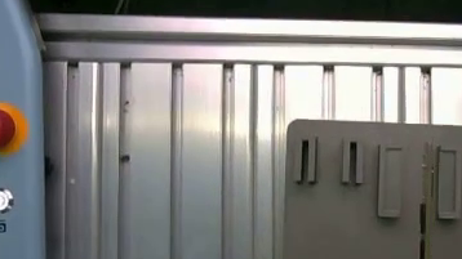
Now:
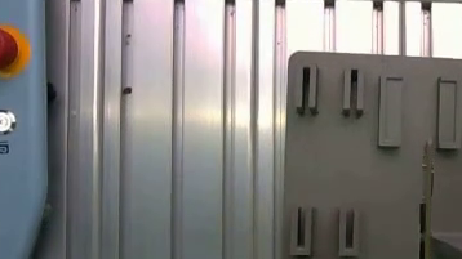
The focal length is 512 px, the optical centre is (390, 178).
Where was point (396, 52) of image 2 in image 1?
[396, 118]
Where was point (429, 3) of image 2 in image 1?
[428, 67]
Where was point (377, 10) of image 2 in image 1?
[376, 75]
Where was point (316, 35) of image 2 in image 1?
[315, 100]
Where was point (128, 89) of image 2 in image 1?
[126, 157]
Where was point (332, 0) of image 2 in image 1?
[331, 66]
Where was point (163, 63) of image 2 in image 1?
[161, 131]
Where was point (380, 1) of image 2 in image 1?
[379, 67]
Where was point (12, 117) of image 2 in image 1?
[9, 195]
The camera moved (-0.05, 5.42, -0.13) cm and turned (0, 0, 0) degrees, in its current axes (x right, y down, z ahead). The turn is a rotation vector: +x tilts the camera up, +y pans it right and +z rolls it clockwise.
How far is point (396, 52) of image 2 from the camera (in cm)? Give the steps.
In image 1: (396, 118)
Lens distortion: small
Corrected for the turn = (396, 118) rotated by (0, 0, 0) degrees = (396, 118)
Disparity in y = 118 - 52 = 66 px
Pixels from centre = 118 - 178 = -60 px
Depth = (focal length * move down - pixels from centre * move ahead) / disparity = (512 * 5.42 - (-60) * (-0.13)) / 66 = (2775.04 - 7.8) / 66 = 2767.24 / 66 = 41.9 cm
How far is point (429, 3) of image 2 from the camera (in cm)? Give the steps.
In image 1: (428, 67)
Lens distortion: small
Corrected for the turn = (428, 67) rotated by (0, 0, 0) degrees = (428, 67)
Disparity in y = 67 - 3 = 64 px
Pixels from centre = 67 - 178 = -111 px
Depth = (focal length * move down - pixels from centre * move ahead) / disparity = (512 * 5.42 - (-111) * (-0.13)) / 64 = (2775.04 - 14.43) / 64 = 2760.61 / 64 = 43.1 cm
